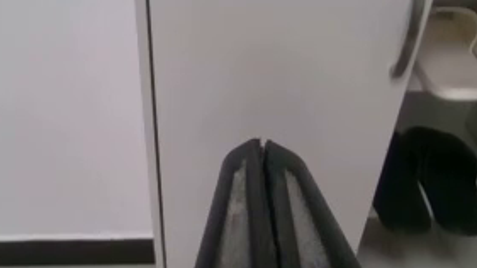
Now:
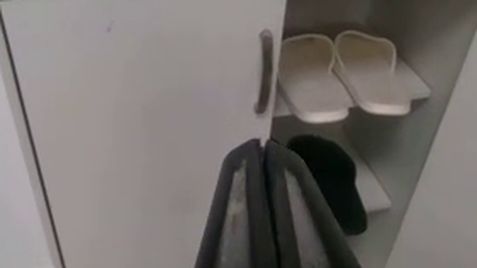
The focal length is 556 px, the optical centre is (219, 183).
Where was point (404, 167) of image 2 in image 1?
out of view
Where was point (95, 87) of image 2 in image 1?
[227, 26]
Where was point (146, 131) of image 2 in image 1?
[271, 83]
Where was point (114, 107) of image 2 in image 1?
[243, 52]
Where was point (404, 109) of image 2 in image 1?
out of view
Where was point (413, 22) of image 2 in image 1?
out of view
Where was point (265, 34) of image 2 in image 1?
out of view
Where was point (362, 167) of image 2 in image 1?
out of view
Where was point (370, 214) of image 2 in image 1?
out of view
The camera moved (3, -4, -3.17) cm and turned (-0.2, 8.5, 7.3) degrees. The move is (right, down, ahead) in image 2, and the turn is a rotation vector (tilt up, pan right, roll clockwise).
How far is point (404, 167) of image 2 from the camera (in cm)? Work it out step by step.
Match in image 1: out of view, so can't triangulate
Estimated depth ~ 75.8 cm
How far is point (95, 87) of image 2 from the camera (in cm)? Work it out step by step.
Match in image 1: (227, 26)
Lens distortion: small
Without the rotation = (227, 26) rotated by (0.2, -8.5, -7.3) degrees = (124, 28)
Parallax in y = 28 - 87 = -59 px
Pixels from centre = 28 - 183 = -155 px
Depth = (focal length * move down - pixels from centre * move ahead) / parallax = (556 * (-4) - (-155) * (-3.17)) / (-59) = (-2224 - 491.35) / (-59) = -2715.35 / (-59) = 46.0 cm
